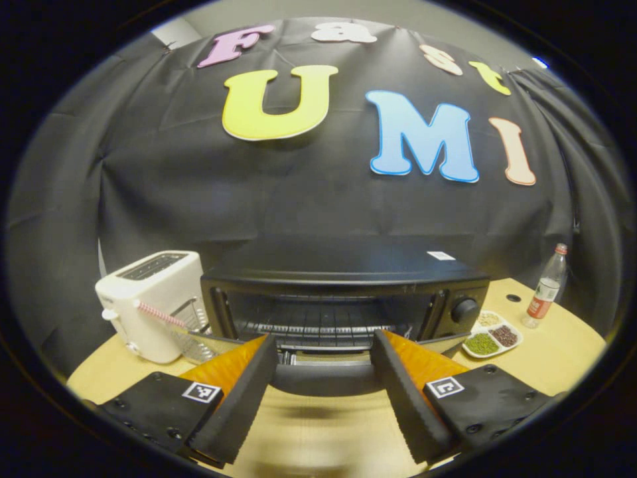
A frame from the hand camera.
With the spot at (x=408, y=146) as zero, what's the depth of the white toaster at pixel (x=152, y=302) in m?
-0.267 m.
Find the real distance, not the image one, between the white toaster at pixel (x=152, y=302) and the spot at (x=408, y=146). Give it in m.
0.694 m.
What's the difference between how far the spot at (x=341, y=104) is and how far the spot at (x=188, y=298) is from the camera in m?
0.141 m.
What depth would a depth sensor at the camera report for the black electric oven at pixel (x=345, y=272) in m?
0.220 m.
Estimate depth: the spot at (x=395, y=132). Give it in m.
0.493 m.
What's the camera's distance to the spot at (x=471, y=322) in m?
0.204 m.
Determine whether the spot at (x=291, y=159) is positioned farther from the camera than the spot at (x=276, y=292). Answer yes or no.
Yes.
